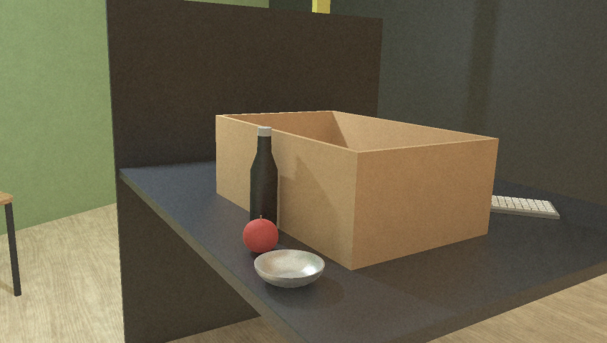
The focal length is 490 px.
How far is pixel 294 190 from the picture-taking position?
1031 millimetres

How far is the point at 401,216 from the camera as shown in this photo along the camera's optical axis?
3.092 feet

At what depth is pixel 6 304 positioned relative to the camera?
209.8 centimetres

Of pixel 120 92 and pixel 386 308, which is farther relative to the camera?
pixel 120 92

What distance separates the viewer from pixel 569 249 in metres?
1.032

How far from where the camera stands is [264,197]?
1045 millimetres

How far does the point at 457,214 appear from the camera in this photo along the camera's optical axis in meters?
1.038

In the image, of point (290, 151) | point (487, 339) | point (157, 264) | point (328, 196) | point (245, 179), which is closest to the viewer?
point (328, 196)

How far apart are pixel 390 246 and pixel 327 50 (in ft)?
3.980

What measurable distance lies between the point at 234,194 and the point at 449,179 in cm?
55.8

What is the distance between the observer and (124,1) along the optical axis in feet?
5.043

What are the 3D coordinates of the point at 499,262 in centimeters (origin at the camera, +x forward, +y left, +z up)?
(95.3, -38.2, -17.8)

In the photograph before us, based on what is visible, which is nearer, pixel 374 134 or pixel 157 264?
pixel 374 134

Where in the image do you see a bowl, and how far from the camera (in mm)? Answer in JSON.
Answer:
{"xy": [289, 267], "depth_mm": 884}

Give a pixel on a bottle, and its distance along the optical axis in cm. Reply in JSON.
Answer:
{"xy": [263, 179], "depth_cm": 103.6}

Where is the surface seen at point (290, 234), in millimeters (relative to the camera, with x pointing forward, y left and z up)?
(1064, 29, -138)

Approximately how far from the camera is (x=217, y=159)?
135.2 centimetres

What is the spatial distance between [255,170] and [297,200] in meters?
0.111

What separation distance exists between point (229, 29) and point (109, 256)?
1.532 meters
